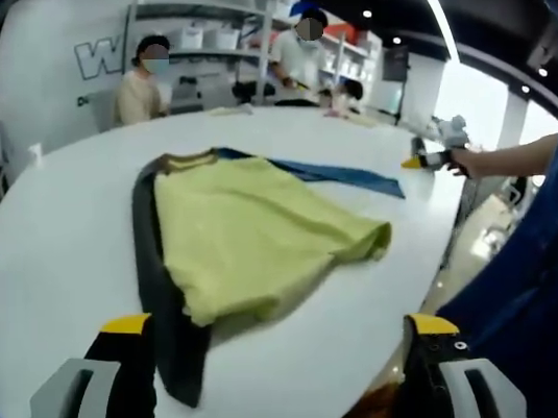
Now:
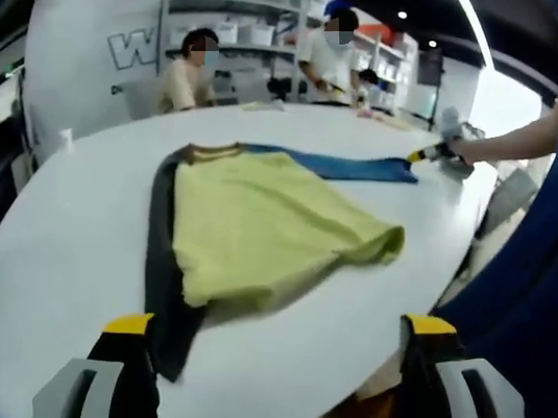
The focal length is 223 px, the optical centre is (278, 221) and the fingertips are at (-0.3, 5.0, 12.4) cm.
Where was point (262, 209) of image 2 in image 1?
[249, 215]
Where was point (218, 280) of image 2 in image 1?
[220, 295]
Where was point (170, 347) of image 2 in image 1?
[184, 374]
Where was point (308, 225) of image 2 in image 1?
[298, 229]
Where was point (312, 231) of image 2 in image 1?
[303, 235]
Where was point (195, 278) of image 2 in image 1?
[196, 296]
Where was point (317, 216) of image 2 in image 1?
[306, 219]
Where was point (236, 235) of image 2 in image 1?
[228, 244]
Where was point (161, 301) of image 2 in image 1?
[163, 321]
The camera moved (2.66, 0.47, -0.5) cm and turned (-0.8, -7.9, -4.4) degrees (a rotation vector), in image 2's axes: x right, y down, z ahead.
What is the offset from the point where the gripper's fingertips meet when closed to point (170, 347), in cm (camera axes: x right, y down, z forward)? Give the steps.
In image 1: (184, 374)
Lens distortion: significant, but it mostly cancels in the depth
Without the rotation = (184, 374) rotated by (0.8, 7.9, 4.4) degrees = (209, 356)
Disparity in x = 209 - 170 = 39 px
Pixels from centre = 209 - 278 = -69 px
Depth = (focal length * move right - pixels from centre * move ahead) / disparity = (223 * 2.66 - (-69) * (-0.5)) / 39 = (593.18 - 34.5) / 39 = 558.68 / 39 = 14.3 cm
Right of the camera: about -8.7 cm
Down from the camera: about 10.2 cm
Offset = (right, down, depth) - fingertips = (-8.7, 10.2, 14.3) - (-0.3, 5.0, 12.4) = (-8.4, 5.2, 1.9) cm
Between the fingers? no
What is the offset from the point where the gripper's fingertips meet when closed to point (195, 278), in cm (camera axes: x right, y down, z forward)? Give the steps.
In image 1: (196, 296)
Lens distortion: small
Without the rotation = (196, 296) rotated by (0.8, 7.9, 4.4) degrees = (225, 285)
Disparity in x = 225 - 195 = 30 px
Pixels from centre = 225 - 278 = -53 px
Depth = (focal length * move right - pixels from centre * move ahead) / disparity = (223 * 2.66 - (-53) * (-0.5)) / 30 = (593.18 - 26.5) / 30 = 566.68 / 30 = 18.9 cm
Right of the camera: about -7.6 cm
Down from the camera: about 5.3 cm
Offset = (right, down, depth) - fingertips = (-7.6, 5.3, 18.9) - (-0.3, 5.0, 12.4) = (-7.3, 0.3, 6.5) cm
Between the fingers? no
